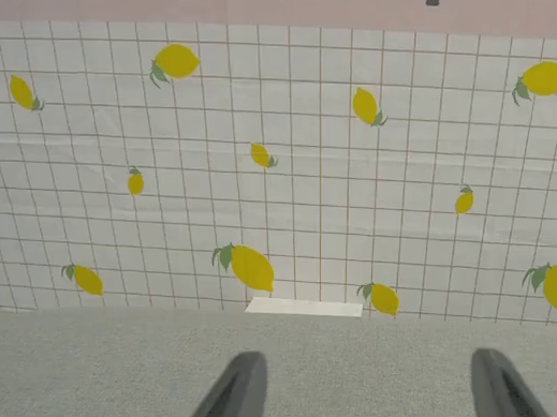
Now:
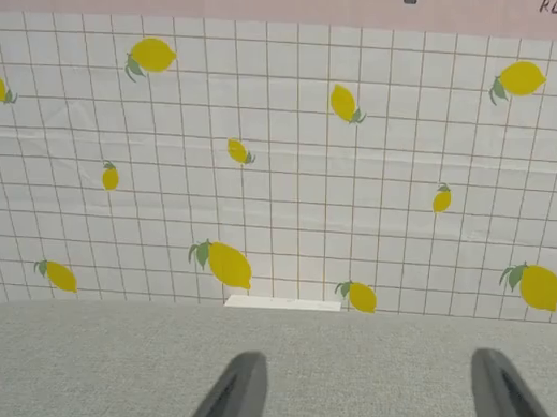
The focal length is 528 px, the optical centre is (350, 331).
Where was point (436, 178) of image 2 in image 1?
[458, 179]
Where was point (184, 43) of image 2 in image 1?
[207, 49]
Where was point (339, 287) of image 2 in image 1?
[361, 289]
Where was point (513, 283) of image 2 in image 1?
[536, 284]
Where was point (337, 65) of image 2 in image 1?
[359, 69]
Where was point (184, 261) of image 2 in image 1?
[207, 264]
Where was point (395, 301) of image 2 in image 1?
[417, 303]
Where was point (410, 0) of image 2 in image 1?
[432, 2]
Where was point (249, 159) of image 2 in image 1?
[272, 162]
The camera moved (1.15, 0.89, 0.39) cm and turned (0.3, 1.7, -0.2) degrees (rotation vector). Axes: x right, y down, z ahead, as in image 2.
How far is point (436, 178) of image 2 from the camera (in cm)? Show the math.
Match in image 1: (458, 179)
Lens distortion: small
Without the rotation = (458, 179) rotated by (-0.3, -1.7, 0.2) degrees = (442, 183)
Shift in x = 442 - 436 = 6 px, too small to triangulate
Estimated depth ~ 92.7 cm
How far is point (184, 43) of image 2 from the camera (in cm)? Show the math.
Match in image 1: (207, 49)
Lens distortion: small
Without the rotation = (207, 49) rotated by (-0.3, -1.7, 0.2) degrees = (191, 50)
Shift in x = 191 - 184 = 7 px, too small to triangulate
Estimated depth ~ 84.5 cm
